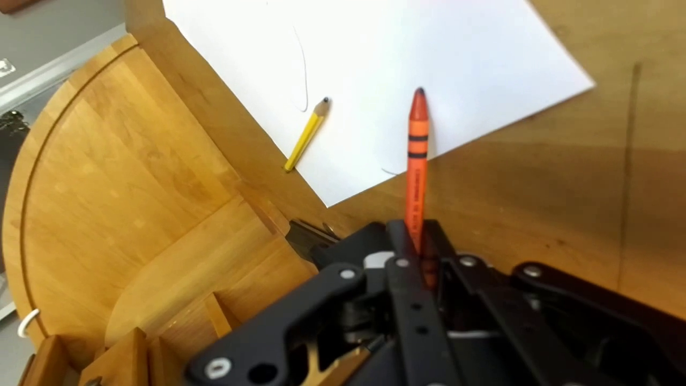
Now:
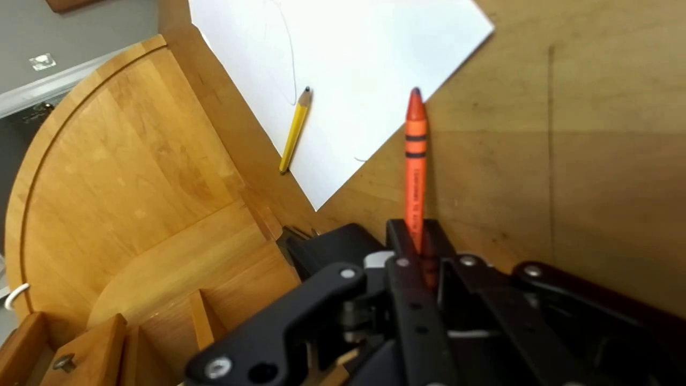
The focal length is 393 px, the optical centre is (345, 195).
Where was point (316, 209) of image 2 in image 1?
[328, 205]
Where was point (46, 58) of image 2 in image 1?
[4, 64]
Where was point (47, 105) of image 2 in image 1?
[13, 112]
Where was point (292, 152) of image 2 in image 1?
[301, 154]
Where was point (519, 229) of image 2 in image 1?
[580, 236]
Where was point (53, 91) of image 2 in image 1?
[18, 98]
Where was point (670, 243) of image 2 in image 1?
out of view
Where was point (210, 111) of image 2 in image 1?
[195, 110]
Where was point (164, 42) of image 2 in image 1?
[135, 41]
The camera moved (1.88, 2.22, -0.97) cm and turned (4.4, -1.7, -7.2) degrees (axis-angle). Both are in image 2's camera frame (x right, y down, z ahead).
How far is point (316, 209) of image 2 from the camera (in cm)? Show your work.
In image 1: (328, 205)
Lens distortion: small
With the camera's turn undone = (328, 205) rotated by (-4.4, 1.7, 7.2) degrees = (337, 234)
Disparity in y = 234 - 209 = 25 px
Pixels from centre = 234 - 195 = 39 px
Depth = (focal length · move down - pixels from centre · move ahead) / disparity = (393 · 2.22 - 39 · (-0.97)) / 25 = (872.46 - (-37.83)) / 25 = 910.29 / 25 = 36.4 cm
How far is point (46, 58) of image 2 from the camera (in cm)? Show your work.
In image 1: (4, 64)
Lens distortion: small
With the camera's turn undone = (4, 64) rotated by (-4.4, 1.7, 7.2) degrees = (48, 61)
Disparity in y = 61 - 58 = 3 px, too small to triangulate
Depth by eye ≈ 243.4 cm
